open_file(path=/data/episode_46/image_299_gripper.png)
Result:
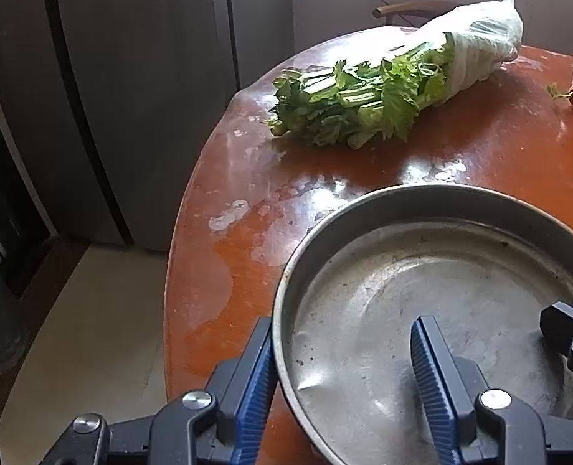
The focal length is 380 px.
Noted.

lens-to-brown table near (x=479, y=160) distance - 281 millimetres
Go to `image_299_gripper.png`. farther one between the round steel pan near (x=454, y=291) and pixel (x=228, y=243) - pixel (x=228, y=243)
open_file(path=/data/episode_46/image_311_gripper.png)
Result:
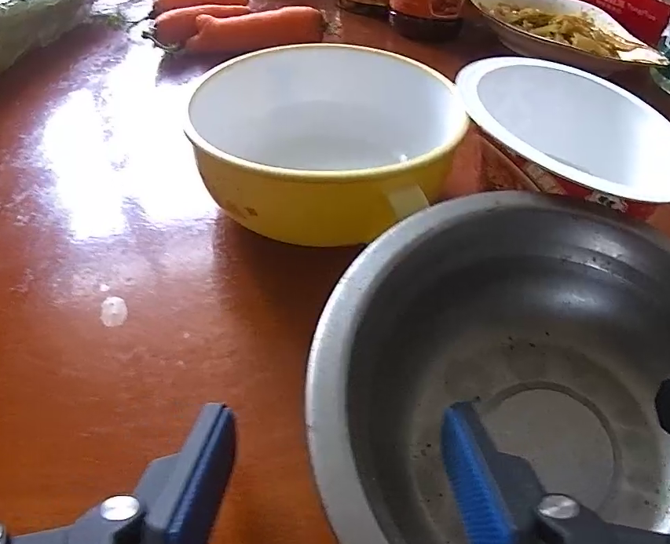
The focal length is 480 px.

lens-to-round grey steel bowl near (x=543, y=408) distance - 143 millimetres
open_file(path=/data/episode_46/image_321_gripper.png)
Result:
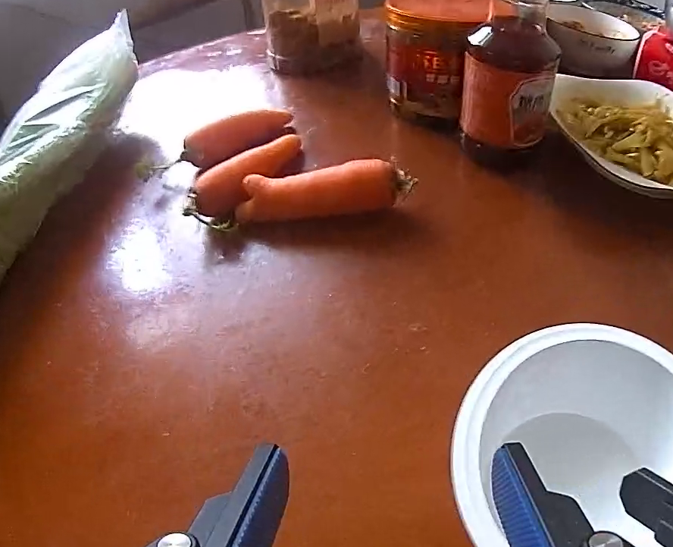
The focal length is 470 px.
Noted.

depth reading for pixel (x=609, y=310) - 225 millimetres
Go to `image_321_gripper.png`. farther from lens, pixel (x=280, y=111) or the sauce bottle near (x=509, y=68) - pixel (x=280, y=111)
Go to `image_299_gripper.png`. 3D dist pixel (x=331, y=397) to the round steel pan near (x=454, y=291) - 68 millimetres
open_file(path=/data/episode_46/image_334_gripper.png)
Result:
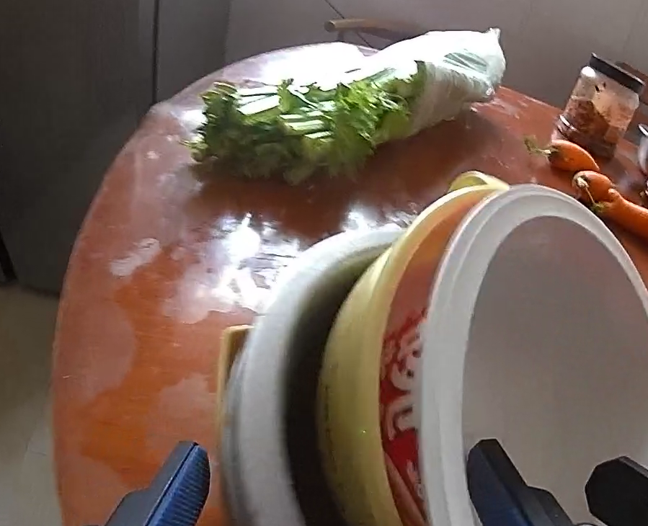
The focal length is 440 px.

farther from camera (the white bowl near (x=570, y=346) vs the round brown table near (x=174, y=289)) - the round brown table
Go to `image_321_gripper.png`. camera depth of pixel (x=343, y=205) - 276 millimetres
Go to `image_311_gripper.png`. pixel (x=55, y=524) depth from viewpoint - 113 millimetres
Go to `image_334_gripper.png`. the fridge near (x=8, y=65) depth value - 668 millimetres
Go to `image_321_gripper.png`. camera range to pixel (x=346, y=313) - 243 millimetres
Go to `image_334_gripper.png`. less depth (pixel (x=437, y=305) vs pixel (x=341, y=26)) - pixel (x=437, y=305)
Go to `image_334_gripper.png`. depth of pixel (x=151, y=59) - 754 millimetres
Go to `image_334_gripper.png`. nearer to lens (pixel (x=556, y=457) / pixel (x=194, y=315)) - pixel (x=556, y=457)
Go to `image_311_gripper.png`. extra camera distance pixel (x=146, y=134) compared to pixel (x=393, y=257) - 122 millimetres
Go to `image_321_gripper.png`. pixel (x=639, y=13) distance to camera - 476 millimetres
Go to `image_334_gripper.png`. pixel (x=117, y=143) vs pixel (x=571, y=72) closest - pixel (x=117, y=143)
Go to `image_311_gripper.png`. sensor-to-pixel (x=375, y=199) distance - 152 millimetres
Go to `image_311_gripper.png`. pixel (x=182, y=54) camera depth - 323 millimetres
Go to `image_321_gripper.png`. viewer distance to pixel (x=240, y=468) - 193 millimetres
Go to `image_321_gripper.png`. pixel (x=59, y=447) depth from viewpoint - 207 millimetres
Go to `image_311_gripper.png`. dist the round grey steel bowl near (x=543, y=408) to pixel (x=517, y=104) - 141 millimetres
